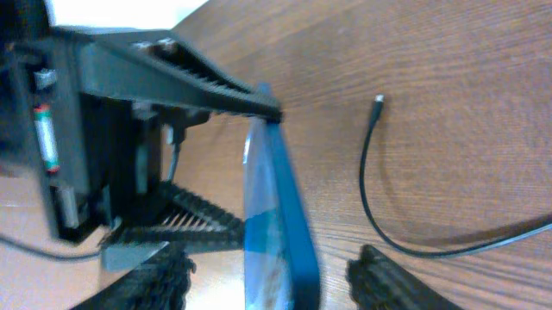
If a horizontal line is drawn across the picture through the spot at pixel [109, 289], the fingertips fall above it.
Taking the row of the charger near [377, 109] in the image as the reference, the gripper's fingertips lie below it.
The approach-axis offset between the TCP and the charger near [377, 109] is 0.190 m.
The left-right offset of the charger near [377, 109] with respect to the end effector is 0.098 m right.
